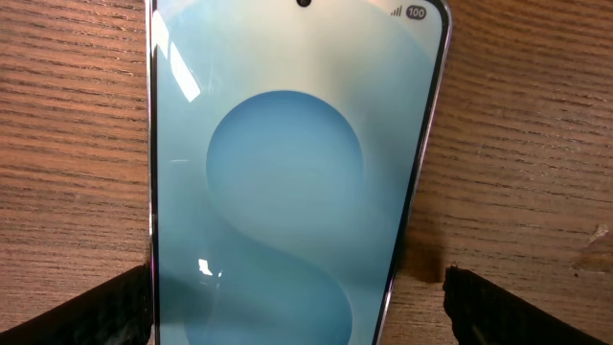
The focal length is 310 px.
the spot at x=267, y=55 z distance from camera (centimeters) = 7.9
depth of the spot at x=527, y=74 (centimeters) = 8.6
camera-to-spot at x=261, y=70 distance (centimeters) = 8.0
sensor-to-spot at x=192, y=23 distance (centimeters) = 7.7
